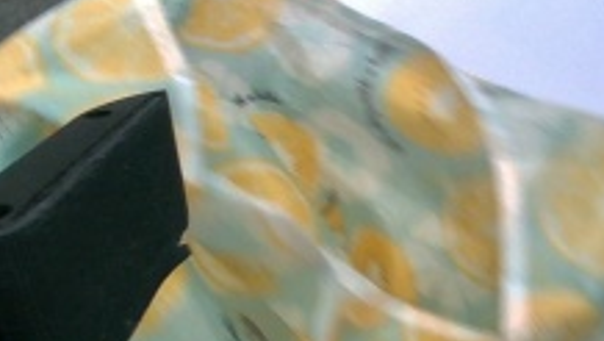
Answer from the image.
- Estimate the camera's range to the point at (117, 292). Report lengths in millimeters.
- Roughly 85 mm.
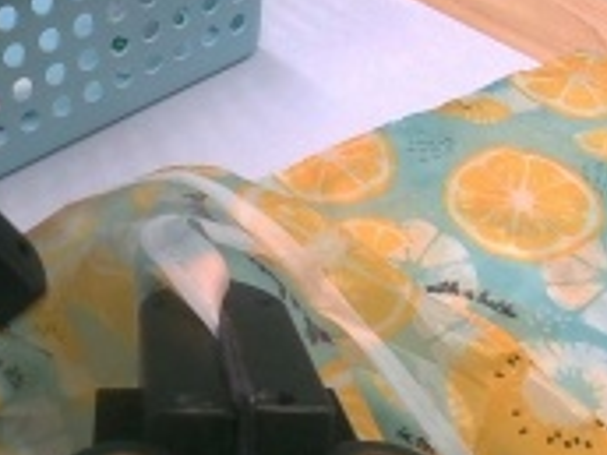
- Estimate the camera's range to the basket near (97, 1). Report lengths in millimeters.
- Roughly 284 mm.
